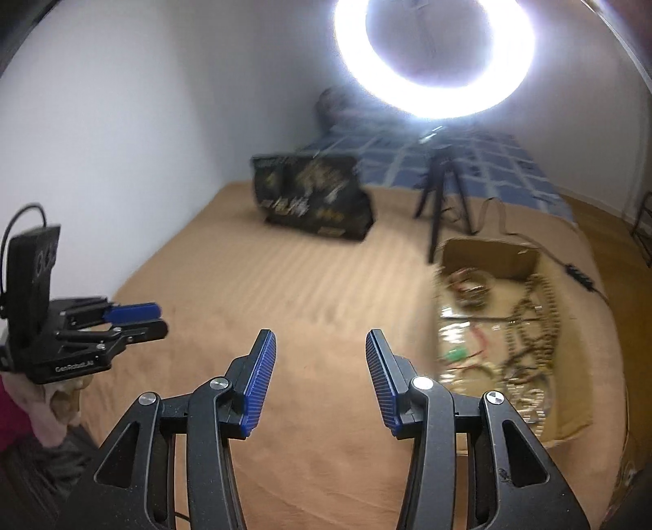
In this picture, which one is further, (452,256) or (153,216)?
(153,216)

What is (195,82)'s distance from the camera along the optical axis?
0.49m

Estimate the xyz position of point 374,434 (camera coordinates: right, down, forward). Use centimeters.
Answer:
(5.3, 16.0, 20.4)

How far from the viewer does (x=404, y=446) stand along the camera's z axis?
18.8 centimetres

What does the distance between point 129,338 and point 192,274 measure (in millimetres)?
311

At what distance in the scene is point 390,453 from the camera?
0.19 metres

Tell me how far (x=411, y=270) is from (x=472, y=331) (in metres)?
0.14

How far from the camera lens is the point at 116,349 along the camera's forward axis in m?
0.14

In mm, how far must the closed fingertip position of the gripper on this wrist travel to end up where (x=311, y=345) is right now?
175

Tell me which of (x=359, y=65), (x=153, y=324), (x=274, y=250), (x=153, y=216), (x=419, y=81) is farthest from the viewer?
(x=153, y=216)

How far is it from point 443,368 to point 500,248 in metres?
0.18

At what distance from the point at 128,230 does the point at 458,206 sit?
75.8 centimetres

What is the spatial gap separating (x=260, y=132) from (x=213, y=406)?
0.92 m

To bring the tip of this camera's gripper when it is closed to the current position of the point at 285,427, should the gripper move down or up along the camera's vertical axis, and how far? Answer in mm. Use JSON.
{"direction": "down", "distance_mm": 126}

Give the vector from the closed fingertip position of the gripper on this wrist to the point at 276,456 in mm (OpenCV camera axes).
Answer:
(-46, 150, 71)

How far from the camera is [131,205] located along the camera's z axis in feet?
1.51

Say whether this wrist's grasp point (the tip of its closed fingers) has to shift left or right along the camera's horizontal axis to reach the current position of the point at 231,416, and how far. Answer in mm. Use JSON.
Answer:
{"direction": "left", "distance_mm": 29}

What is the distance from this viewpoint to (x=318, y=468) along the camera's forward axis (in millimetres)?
187

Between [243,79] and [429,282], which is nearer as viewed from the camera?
[429,282]

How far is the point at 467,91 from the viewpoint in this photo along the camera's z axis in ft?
0.70

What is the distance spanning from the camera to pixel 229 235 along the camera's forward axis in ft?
1.72

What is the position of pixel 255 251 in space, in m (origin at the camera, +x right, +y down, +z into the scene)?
(-0.124, -0.038, 0.464)

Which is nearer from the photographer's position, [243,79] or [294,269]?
[294,269]

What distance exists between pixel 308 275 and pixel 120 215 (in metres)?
0.47

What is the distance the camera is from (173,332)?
344mm

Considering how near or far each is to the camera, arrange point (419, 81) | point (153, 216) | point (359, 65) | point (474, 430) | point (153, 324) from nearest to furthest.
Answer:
1. point (474, 430)
2. point (153, 324)
3. point (419, 81)
4. point (359, 65)
5. point (153, 216)

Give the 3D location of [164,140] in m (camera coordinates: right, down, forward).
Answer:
(-0.403, -0.336, 0.487)
